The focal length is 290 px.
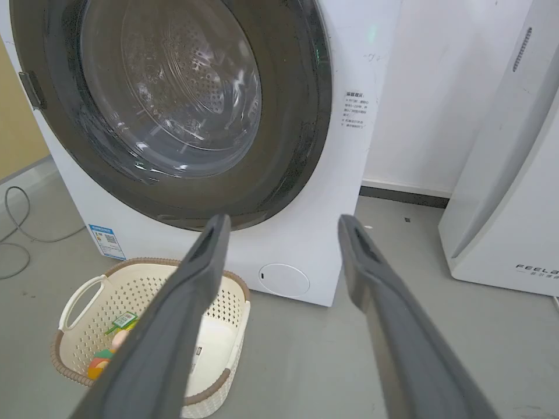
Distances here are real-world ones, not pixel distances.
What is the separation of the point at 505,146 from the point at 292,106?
18.87 inches

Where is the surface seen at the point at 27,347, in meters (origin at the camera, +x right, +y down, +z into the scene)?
(-0.531, 0.291, 0.582)

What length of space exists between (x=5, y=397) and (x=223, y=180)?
1.906 feet

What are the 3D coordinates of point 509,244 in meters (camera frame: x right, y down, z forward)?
(0.504, 0.076, 0.617)

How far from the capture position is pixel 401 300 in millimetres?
78

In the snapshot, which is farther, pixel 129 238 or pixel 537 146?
pixel 129 238

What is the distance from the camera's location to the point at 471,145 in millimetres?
835

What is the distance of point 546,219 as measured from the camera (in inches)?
21.91

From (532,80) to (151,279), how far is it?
0.817 m

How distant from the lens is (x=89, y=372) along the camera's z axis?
465 mm

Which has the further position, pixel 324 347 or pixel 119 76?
pixel 324 347

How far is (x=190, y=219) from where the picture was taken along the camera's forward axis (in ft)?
1.692

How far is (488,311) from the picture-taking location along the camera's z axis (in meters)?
0.672

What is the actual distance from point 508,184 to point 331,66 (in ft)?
1.644

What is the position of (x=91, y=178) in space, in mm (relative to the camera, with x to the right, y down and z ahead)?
(-349, -58, 523)

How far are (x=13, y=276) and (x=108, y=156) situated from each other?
533mm

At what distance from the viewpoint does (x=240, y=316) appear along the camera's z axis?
0.580 m

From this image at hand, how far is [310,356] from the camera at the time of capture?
1.922 ft

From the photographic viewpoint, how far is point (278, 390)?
53.4 centimetres

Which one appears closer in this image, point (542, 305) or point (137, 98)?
point (137, 98)

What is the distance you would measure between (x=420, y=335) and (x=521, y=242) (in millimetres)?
728

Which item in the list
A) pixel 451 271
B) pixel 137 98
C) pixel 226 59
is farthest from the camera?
pixel 451 271

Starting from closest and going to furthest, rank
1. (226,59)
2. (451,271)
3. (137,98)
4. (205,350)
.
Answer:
1. (226,59)
2. (137,98)
3. (205,350)
4. (451,271)
